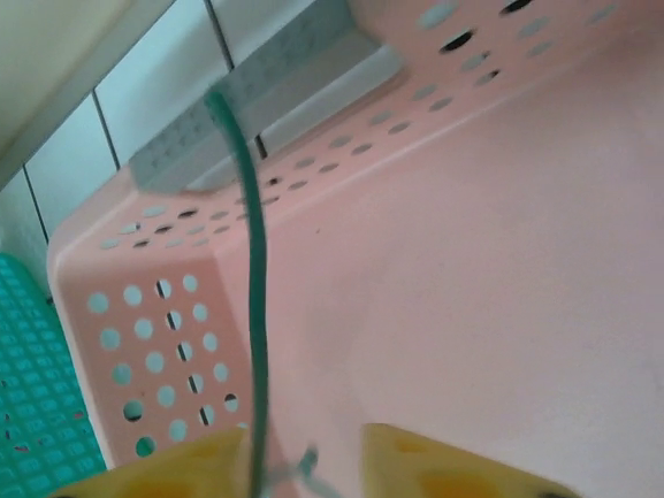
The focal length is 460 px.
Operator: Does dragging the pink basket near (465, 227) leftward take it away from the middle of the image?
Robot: no
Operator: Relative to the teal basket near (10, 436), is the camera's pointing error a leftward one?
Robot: no
